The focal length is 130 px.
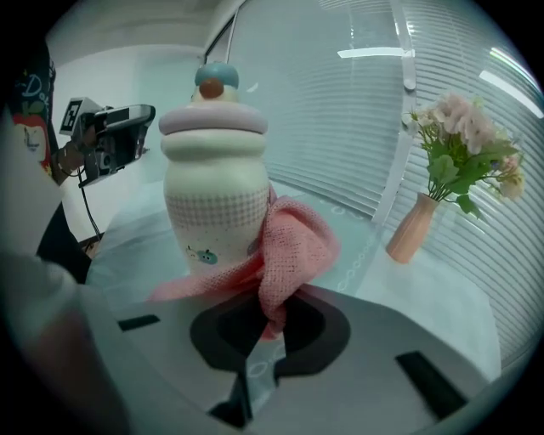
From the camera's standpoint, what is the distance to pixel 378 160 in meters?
0.270

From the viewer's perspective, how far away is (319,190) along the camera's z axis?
44.9 cm

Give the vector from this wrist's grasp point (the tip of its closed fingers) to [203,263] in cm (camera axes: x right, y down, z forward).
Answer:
(-4.8, -1.6, -1.8)

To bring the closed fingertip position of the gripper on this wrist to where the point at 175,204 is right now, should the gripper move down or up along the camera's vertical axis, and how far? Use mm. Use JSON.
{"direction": "up", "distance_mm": 61}

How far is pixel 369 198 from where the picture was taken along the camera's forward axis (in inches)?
12.59

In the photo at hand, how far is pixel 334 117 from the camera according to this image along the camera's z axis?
31.8cm

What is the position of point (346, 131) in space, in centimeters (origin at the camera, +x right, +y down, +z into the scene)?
(21.1, -25.3, 30.9)

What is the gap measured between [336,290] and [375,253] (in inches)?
5.16

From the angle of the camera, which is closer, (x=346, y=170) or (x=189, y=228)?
(x=189, y=228)

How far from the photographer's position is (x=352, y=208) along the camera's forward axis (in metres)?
0.371

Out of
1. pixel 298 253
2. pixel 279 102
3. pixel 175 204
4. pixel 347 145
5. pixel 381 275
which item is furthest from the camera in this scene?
pixel 279 102

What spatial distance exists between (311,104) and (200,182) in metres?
0.499

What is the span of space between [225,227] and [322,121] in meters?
0.460

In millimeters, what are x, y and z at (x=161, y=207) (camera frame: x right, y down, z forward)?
(-310, -24, 283)

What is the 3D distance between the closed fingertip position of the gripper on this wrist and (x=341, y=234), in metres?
0.210

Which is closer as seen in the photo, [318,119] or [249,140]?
[249,140]

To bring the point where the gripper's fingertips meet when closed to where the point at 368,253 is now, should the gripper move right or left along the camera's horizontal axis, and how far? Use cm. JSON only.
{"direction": "right", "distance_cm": 18.3}

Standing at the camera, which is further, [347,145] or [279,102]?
[279,102]

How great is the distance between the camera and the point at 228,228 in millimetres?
81

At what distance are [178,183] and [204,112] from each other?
0.044 metres

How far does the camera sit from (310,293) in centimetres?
7.6

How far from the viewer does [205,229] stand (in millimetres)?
77

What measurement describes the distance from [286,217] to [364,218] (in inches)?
13.41

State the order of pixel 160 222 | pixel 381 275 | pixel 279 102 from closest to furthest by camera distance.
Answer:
pixel 381 275, pixel 160 222, pixel 279 102

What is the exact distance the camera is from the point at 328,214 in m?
0.331

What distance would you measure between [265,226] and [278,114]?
22.93 inches

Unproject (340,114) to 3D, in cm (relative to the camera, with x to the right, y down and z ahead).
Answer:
(19.7, -30.9, 30.0)
